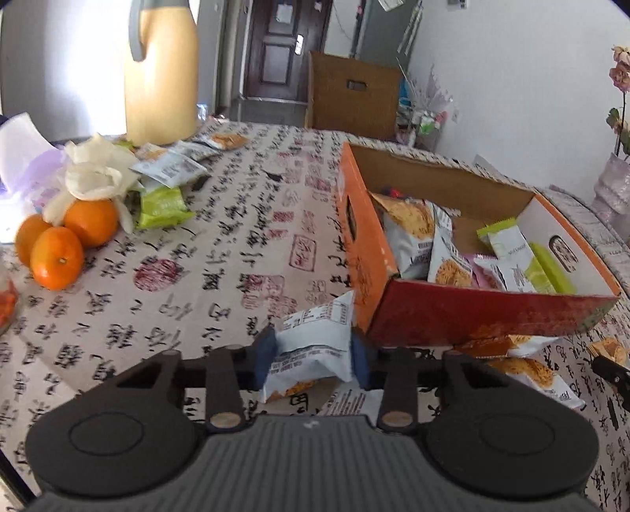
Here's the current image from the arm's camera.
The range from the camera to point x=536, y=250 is 0.307 meters.
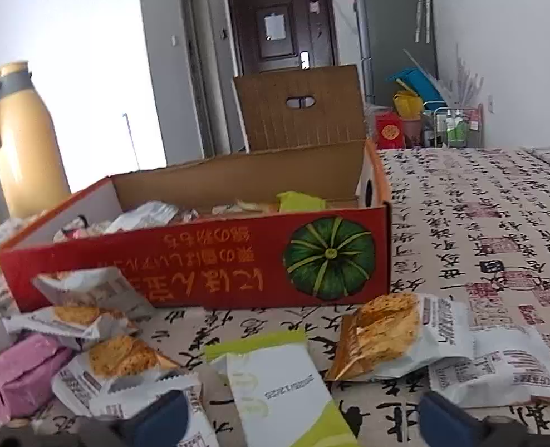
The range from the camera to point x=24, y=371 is 0.217 meters.
